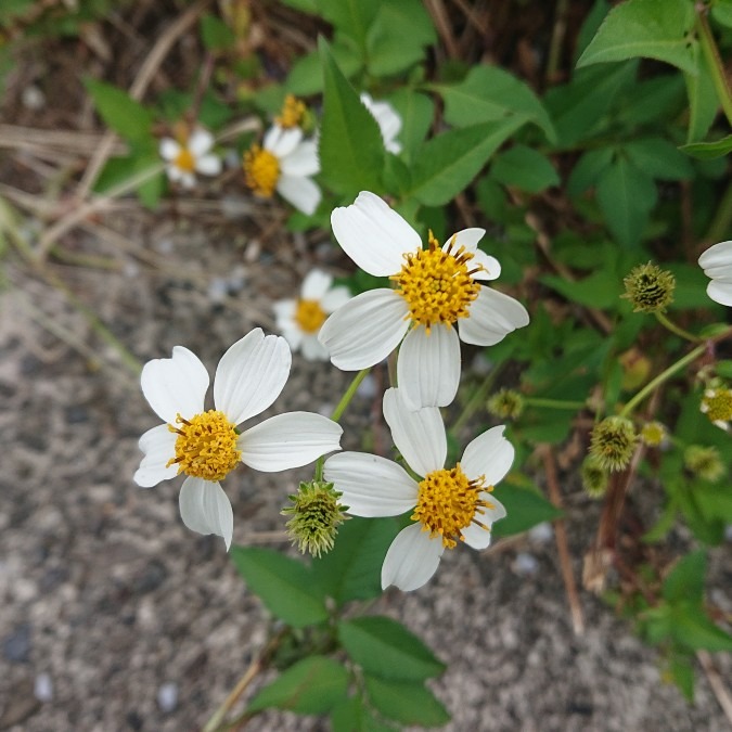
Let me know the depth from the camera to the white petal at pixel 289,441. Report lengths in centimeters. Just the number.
16.0
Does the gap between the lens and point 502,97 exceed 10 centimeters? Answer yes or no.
yes
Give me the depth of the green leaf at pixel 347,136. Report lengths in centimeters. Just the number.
16.7
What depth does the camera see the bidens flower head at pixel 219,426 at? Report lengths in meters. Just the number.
0.165
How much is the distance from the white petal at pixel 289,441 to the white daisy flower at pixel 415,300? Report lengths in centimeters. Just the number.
2.6
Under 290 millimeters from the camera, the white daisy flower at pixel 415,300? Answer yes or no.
yes
